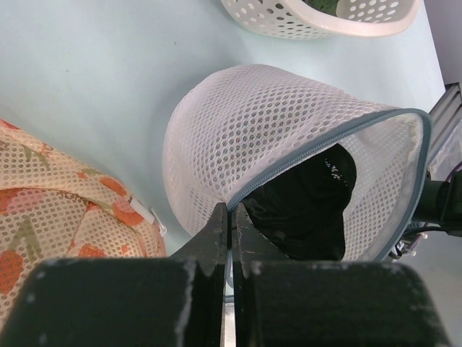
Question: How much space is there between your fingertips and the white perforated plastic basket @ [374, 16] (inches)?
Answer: 12.1in

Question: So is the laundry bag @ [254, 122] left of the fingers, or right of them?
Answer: right

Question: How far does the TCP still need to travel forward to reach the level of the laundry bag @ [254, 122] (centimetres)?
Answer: 3.7cm

